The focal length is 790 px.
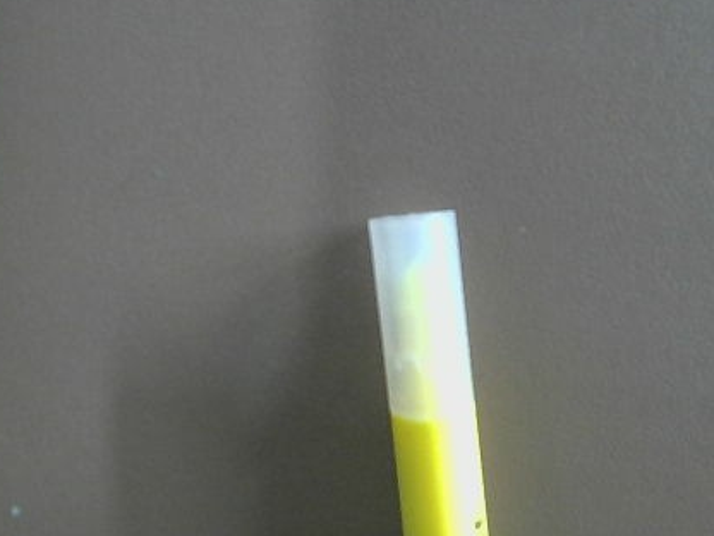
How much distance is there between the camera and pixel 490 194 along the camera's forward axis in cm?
14.9

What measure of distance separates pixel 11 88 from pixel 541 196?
101mm

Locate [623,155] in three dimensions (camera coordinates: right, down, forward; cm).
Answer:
(5.0, -2.1, 14.7)

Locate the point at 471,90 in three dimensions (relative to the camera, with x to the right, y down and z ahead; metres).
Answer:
(0.021, -0.033, 0.147)

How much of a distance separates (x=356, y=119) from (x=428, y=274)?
0.033m

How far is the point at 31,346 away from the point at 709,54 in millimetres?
139

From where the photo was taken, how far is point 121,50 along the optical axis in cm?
14.9

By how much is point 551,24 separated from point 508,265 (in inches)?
1.79

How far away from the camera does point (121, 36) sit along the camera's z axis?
5.85 inches

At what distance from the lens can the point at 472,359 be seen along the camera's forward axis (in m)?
0.152

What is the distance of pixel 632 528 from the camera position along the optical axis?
153 millimetres

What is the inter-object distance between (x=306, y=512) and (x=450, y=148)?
75 millimetres

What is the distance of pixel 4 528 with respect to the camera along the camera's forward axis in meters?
0.157

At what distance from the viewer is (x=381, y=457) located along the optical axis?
0.505ft

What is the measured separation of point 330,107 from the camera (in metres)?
0.148

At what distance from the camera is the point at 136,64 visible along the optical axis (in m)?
0.149

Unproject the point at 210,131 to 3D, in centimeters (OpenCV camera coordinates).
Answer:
(-2.7, -2.6, 15.0)

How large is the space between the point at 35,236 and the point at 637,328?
0.379ft
